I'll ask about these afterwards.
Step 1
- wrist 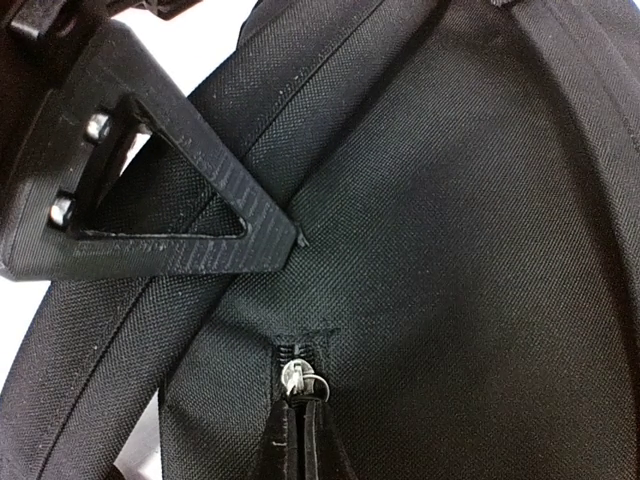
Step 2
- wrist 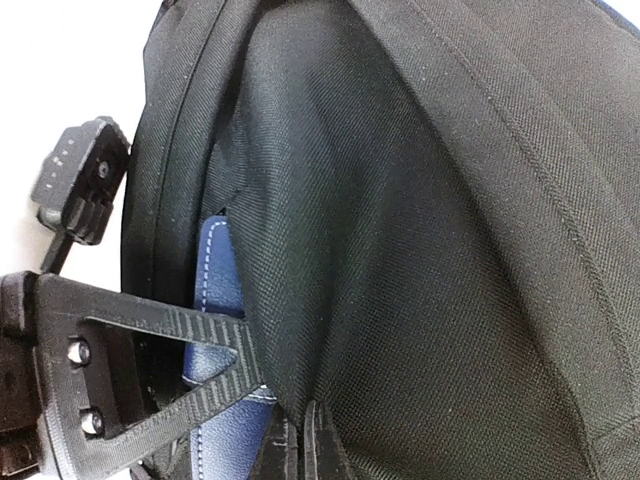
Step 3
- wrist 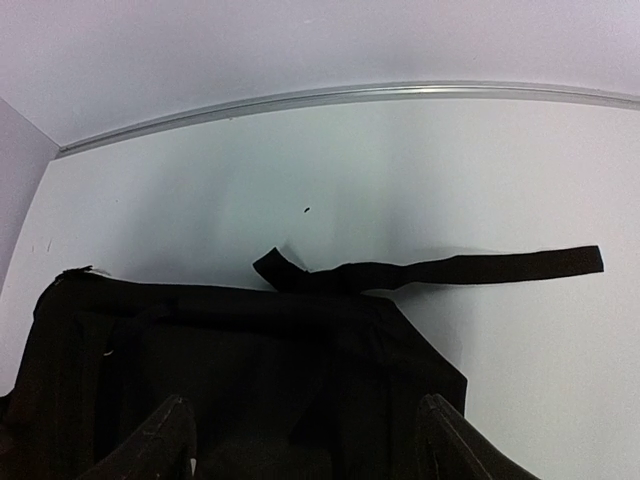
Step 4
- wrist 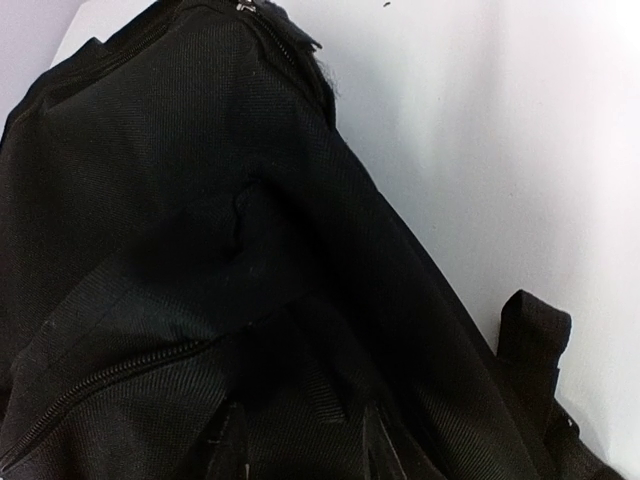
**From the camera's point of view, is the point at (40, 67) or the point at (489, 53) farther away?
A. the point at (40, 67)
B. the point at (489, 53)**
A

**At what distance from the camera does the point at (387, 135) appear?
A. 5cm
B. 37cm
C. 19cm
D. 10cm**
C

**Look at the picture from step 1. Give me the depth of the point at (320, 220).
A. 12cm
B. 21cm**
A

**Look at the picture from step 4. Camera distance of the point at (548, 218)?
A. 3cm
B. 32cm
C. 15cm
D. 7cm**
C

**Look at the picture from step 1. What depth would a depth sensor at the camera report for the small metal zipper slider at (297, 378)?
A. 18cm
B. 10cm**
B

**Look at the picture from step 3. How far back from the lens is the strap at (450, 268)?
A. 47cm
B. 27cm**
B

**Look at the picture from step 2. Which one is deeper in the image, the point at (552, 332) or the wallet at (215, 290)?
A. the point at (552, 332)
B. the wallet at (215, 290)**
B

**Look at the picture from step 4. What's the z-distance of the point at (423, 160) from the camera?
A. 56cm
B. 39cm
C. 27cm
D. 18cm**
D

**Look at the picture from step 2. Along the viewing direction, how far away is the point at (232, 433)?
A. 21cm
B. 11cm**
B

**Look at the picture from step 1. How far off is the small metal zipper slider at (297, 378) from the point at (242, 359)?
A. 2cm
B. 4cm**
A

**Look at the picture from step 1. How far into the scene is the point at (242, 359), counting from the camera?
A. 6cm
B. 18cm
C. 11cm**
C

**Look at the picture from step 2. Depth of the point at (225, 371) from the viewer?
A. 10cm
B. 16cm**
A

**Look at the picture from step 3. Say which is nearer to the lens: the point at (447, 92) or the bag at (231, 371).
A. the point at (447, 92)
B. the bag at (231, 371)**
B

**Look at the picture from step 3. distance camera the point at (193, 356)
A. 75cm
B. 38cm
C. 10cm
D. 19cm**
D

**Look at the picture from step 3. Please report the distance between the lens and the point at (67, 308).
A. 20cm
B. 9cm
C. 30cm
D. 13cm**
A

